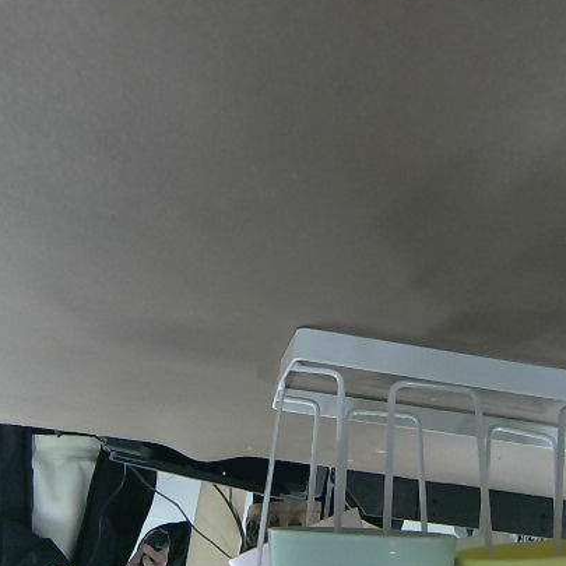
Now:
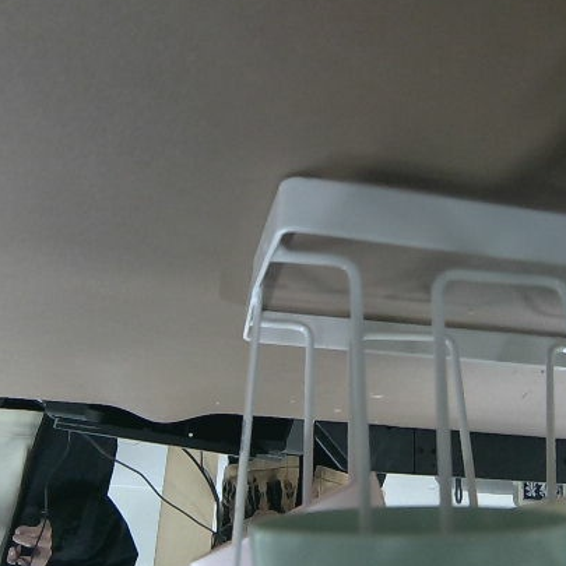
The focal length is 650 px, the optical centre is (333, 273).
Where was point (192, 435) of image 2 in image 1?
[225, 473]
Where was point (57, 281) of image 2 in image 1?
[149, 363]
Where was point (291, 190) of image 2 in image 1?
[302, 335]
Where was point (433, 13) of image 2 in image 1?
[366, 279]
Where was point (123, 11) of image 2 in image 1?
[220, 269]
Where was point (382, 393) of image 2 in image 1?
[383, 449]
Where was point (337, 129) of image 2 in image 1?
[326, 311]
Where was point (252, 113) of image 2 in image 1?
[280, 303]
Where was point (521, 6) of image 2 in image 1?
[407, 280]
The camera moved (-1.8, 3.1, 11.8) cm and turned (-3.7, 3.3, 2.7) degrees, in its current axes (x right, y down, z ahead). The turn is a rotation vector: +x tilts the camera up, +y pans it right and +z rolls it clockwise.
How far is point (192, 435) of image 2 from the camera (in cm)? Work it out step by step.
In image 1: (225, 473)
Lens distortion: small
Corrected for the turn = (225, 473) rotated by (3.7, -3.3, -2.7) degrees = (197, 435)
Shift in x = 197 − 192 = 5 px, too small to triangulate
Depth by eye ≈ 66.4 cm
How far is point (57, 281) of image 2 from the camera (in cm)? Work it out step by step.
In image 1: (149, 363)
Lens distortion: small
Corrected for the turn = (149, 363) rotated by (3.7, -3.3, -2.7) degrees = (113, 331)
Shift in x = 113 − 57 = 56 px
Pixels from centre = 113 − 333 = -220 px
Depth = (focal length × move right − pixels from centre × move ahead) / shift = (650 × (-1.8) − (-220) × 11.8) / 56 = (-1170 − (-2596)) / 56 = 1426 / 56 = 25.5 cm
